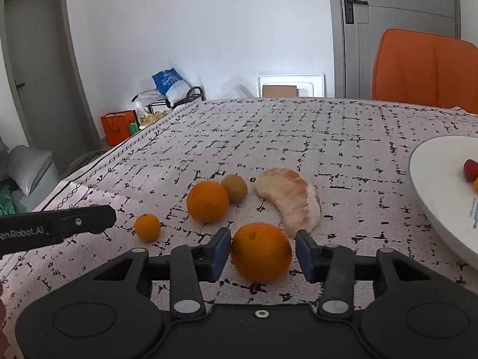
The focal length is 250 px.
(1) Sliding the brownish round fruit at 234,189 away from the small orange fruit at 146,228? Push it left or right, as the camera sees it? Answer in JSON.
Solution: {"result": "right"}
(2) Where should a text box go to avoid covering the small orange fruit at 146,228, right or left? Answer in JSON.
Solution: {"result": "right"}
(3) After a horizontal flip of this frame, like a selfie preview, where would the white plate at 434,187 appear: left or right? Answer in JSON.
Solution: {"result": "left"}
